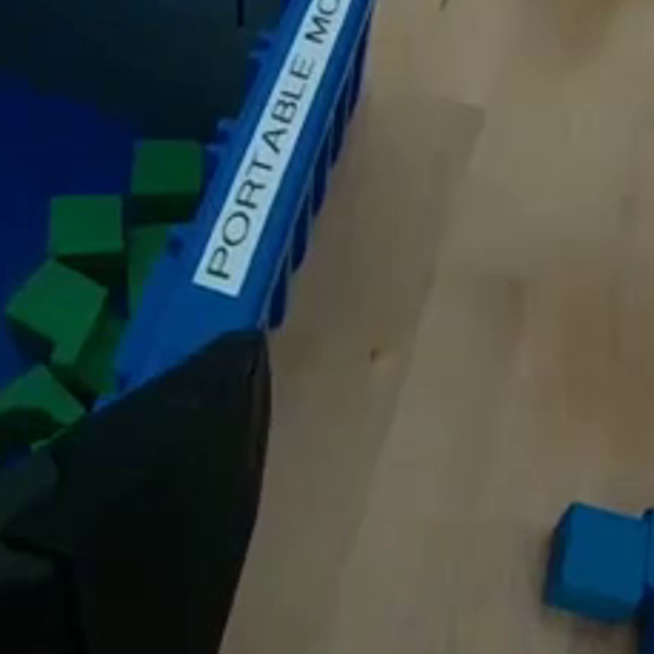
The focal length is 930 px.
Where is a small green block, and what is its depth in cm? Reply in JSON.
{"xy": [167, 161], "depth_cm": 41.2}
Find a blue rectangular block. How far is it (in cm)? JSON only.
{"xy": [598, 546], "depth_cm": 33.1}
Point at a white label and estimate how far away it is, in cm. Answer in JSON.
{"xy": [275, 144], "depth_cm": 20.7}
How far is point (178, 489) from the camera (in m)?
0.075
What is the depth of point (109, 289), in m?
0.386
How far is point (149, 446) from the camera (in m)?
0.074
